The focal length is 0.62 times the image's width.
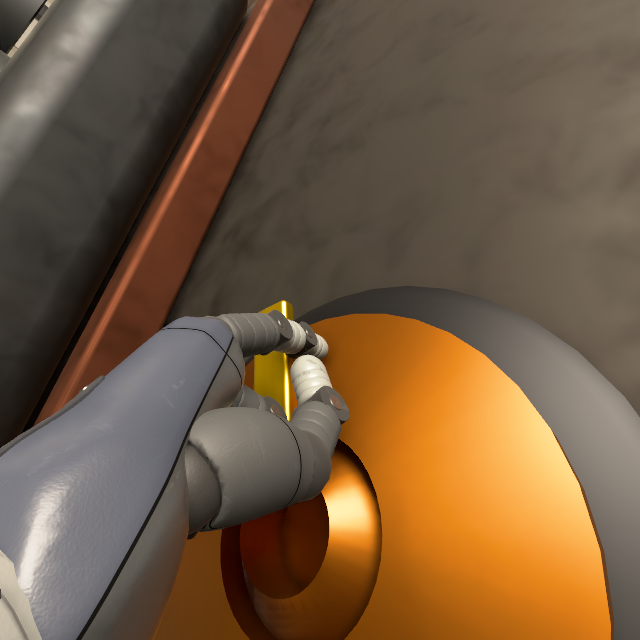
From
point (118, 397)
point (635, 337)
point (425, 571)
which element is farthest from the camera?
point (635, 337)

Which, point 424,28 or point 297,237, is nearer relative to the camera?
point 297,237

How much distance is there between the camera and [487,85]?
30.2cm

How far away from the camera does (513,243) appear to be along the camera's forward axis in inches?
9.20

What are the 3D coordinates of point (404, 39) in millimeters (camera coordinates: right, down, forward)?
(83, -276, 398)

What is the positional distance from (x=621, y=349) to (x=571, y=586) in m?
0.104

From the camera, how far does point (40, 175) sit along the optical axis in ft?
1.467

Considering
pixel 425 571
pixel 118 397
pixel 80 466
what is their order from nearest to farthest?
pixel 80 466
pixel 118 397
pixel 425 571

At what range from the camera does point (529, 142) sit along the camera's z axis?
0.845ft

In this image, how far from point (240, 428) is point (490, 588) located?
0.349 ft

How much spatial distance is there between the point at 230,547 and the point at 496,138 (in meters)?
0.298

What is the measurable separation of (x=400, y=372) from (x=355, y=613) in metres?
0.099

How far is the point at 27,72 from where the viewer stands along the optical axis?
450 millimetres

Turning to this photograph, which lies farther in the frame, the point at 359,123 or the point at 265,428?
the point at 359,123

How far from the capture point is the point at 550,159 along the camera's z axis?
243mm

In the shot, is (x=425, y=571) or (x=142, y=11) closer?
(x=425, y=571)

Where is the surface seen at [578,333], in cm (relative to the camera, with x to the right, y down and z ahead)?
(12.3, 0.6, 19.3)

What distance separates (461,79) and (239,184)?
0.256 m

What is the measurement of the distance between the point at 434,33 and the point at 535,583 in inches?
16.74

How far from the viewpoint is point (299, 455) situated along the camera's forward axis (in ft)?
0.372

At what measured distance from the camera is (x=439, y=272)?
25.5 cm

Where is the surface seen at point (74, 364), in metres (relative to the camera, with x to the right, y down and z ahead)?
(-0.219, 0.040, 0.361)

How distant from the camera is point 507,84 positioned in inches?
11.45
